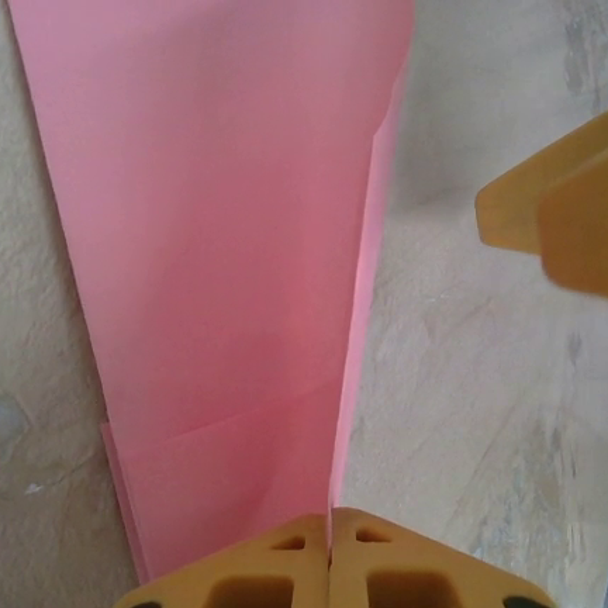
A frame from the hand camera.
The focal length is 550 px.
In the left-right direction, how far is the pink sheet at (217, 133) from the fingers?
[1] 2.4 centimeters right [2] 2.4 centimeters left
2
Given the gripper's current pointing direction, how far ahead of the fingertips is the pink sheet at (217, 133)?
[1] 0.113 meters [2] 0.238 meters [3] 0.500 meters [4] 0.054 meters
4
